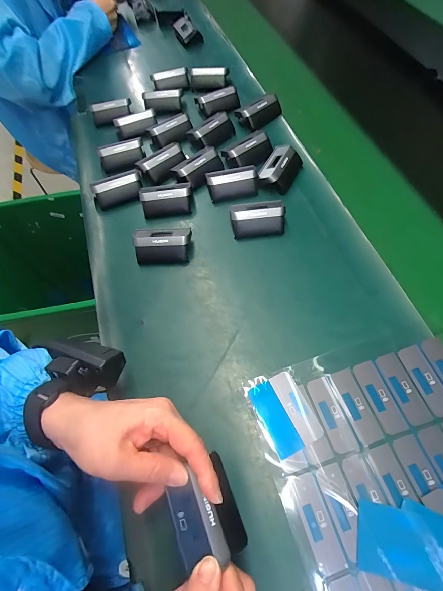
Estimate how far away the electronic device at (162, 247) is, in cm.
39.6
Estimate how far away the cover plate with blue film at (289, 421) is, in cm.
30.3
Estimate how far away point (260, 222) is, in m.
0.390
